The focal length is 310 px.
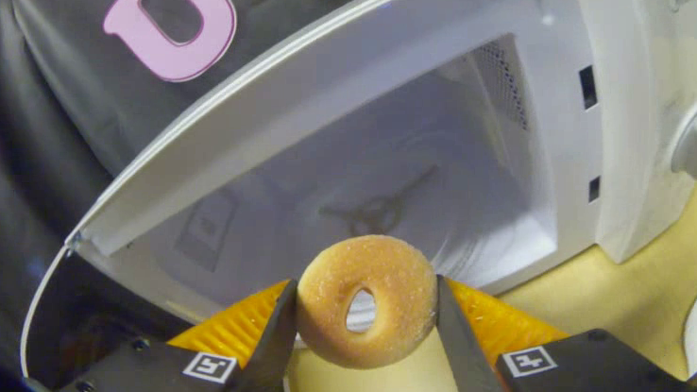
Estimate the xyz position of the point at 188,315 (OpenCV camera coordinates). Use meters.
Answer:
(-0.131, 0.116, 0.204)

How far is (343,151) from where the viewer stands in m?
0.387

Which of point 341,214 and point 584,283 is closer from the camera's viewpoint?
point 584,283

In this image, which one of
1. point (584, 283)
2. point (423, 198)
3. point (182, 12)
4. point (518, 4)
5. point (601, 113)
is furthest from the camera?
point (182, 12)

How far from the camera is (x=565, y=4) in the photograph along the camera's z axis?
0.071 metres

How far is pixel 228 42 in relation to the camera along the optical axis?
1.449 feet

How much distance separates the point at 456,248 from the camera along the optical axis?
244 mm

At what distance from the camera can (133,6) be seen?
1.137 feet

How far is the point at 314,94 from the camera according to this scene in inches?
3.95

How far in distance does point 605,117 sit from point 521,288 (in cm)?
18.7

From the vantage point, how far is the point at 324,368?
269 millimetres

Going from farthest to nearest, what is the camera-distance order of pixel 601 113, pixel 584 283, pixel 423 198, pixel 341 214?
1. pixel 341 214
2. pixel 423 198
3. pixel 584 283
4. pixel 601 113

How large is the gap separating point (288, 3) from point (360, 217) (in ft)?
1.361

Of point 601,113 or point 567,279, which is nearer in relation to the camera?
point 601,113

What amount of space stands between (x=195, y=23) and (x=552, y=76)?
0.562 meters

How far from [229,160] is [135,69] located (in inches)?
22.16

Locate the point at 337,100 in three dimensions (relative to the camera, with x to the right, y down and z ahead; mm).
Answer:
(-4, -39, 103)

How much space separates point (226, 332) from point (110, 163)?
652 mm

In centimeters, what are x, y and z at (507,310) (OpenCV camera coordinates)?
(6.3, 5.6, 10.2)

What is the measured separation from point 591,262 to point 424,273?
0.193 m

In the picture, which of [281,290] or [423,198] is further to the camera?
[423,198]

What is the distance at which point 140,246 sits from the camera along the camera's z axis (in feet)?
0.592

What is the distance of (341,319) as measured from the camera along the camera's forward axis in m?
0.125
